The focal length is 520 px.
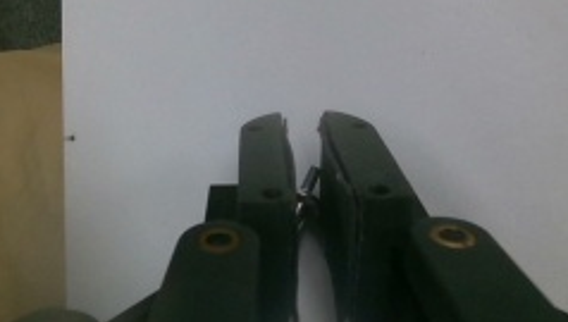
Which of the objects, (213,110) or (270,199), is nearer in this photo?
(270,199)

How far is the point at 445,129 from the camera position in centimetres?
12.0

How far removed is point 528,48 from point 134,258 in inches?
4.16

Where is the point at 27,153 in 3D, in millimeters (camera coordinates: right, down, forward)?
(-128, -4, 252)

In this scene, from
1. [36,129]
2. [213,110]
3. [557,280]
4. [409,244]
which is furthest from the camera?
[36,129]

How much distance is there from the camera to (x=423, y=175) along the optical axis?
11.6 centimetres

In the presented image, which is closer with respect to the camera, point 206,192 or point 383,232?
point 383,232

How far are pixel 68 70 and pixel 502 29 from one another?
11.7 cm

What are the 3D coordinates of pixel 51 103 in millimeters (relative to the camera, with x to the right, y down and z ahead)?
(-123, -30, 266)

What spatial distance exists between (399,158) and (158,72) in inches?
2.65

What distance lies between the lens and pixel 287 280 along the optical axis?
7.8cm

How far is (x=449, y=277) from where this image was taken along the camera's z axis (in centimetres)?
6.2

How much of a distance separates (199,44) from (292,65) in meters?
0.028

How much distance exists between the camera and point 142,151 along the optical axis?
0.420 feet

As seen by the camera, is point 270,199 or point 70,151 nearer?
point 270,199

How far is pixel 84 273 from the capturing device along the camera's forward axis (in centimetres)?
11.6

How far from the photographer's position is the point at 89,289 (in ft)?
0.373

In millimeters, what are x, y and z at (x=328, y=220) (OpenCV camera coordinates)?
(7, 10, 90)

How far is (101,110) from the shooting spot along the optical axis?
0.135m

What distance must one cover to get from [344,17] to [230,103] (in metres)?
0.039

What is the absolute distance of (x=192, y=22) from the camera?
0.476 feet

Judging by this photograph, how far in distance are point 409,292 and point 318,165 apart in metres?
0.034

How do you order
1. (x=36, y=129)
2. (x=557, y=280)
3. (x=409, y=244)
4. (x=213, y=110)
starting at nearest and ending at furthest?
(x=409, y=244)
(x=557, y=280)
(x=213, y=110)
(x=36, y=129)
